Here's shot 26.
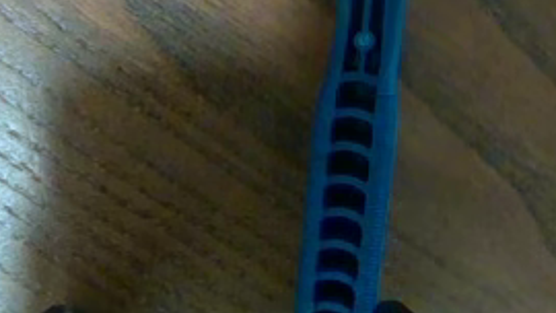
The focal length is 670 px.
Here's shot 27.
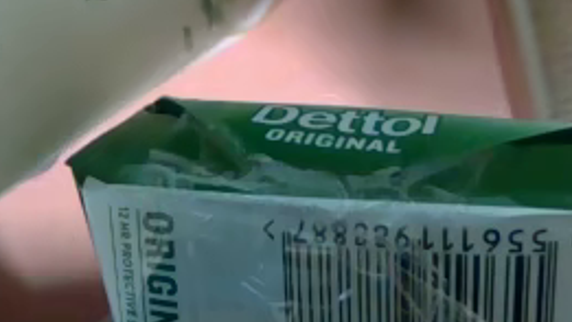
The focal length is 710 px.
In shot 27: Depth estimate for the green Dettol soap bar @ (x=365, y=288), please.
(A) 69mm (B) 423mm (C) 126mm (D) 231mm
(A)
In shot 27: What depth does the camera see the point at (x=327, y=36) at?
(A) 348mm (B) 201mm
(B)
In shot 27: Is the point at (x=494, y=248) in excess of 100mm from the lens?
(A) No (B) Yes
(A)
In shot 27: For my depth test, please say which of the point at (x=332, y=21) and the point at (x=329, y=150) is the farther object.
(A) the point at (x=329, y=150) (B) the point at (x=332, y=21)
(B)
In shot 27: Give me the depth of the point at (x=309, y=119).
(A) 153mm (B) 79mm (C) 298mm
(B)
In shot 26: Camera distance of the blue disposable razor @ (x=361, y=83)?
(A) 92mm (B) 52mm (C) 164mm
(A)
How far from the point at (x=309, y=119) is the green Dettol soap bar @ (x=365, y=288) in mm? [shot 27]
20mm
